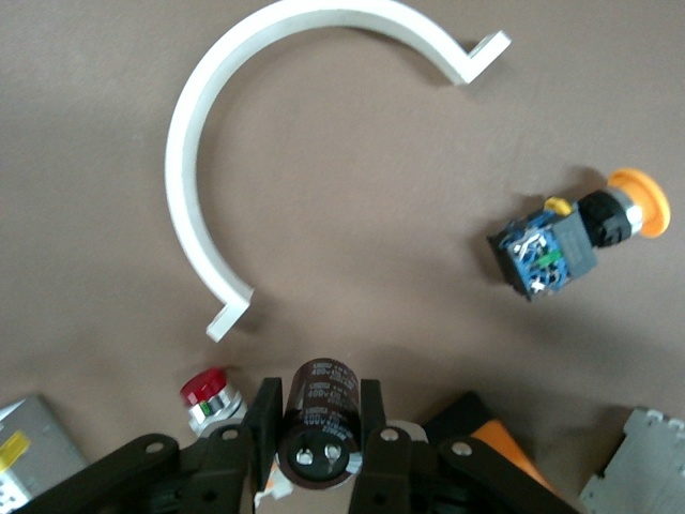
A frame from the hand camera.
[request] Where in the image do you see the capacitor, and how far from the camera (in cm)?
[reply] (320,423), 13 cm
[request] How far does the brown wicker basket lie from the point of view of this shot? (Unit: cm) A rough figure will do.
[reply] No brown wicker basket in view, so I can't say.
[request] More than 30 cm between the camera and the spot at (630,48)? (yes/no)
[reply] No.
